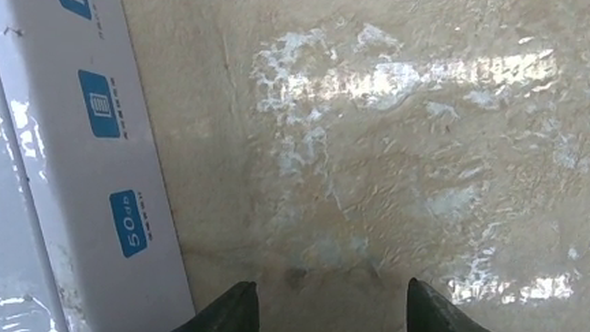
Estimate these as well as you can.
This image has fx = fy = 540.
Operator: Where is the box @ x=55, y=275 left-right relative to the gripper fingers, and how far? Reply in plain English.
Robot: The lateral shift required before the jaws line up with the box @ x=55, y=275 is 2.1 inches left.
